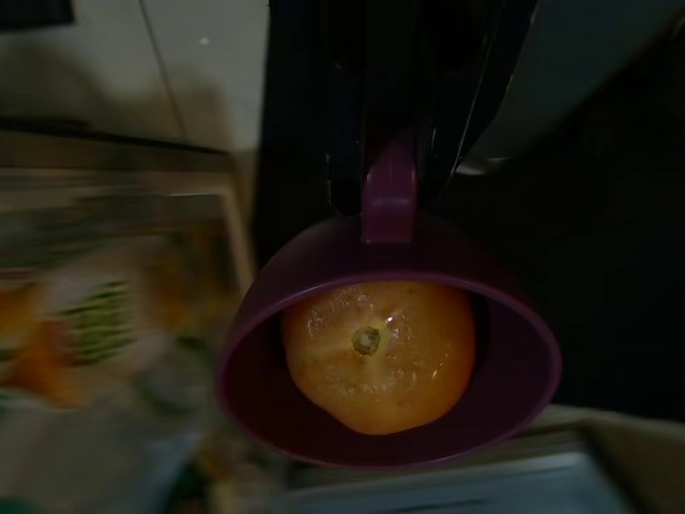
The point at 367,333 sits 0.109 meters from the camera.
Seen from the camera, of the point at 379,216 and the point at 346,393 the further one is the point at 346,393.
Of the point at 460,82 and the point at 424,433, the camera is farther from the point at 424,433.
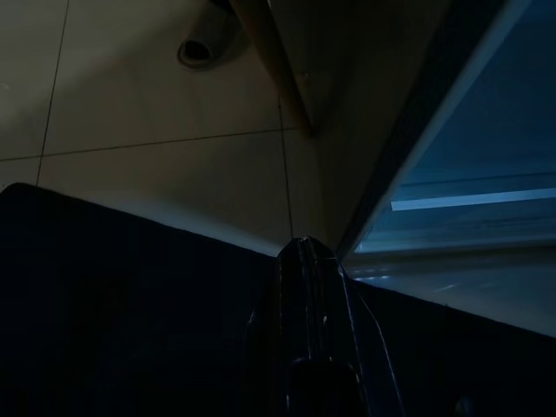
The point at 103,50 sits 0.921 meters from the camera.
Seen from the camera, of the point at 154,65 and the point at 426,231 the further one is the point at 154,65.
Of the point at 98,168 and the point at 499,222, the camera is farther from the point at 98,168.
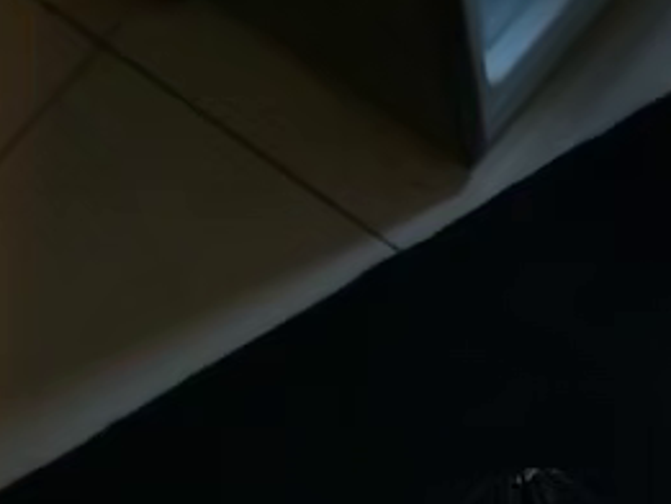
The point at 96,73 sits 0.887 meters from the camera.
